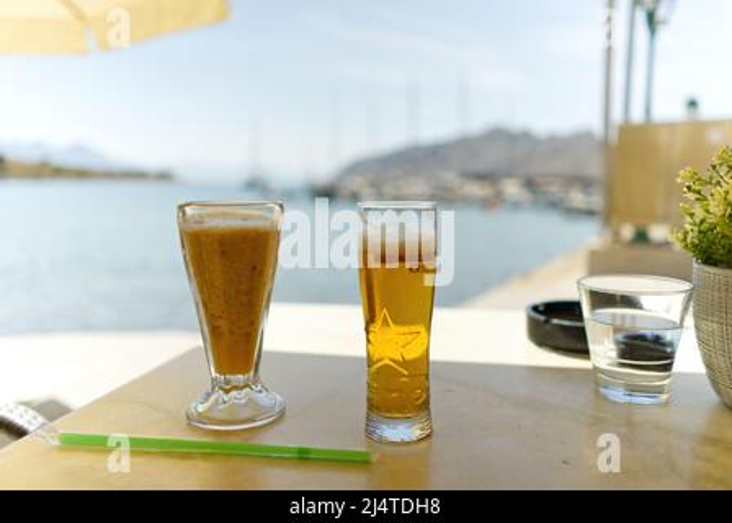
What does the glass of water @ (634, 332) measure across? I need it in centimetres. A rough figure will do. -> 10 centimeters
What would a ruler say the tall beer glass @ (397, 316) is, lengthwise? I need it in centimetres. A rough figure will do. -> 16 centimeters
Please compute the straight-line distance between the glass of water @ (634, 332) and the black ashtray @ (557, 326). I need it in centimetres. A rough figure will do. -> 14 centimeters
